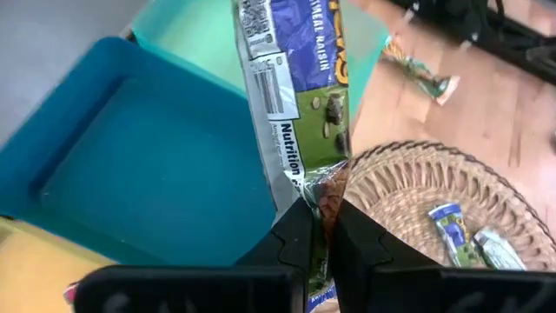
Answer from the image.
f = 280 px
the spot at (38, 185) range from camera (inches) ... 11.0
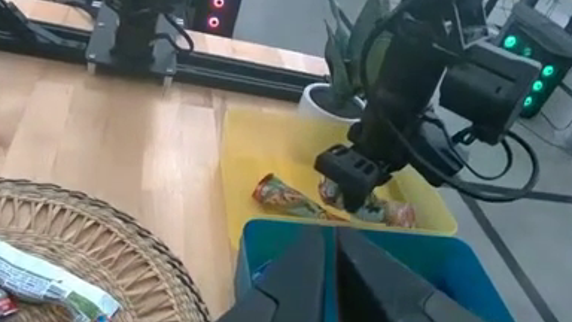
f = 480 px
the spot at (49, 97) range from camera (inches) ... 23.7
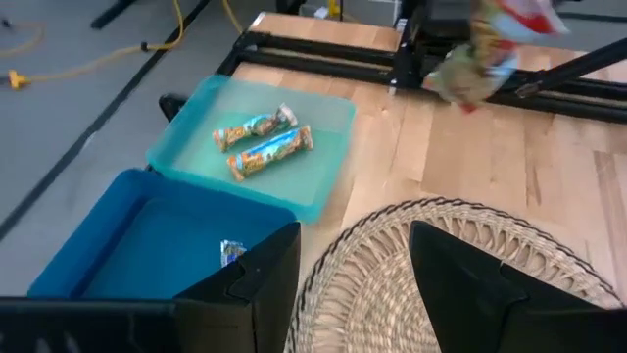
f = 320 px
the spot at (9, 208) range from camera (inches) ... 61.7
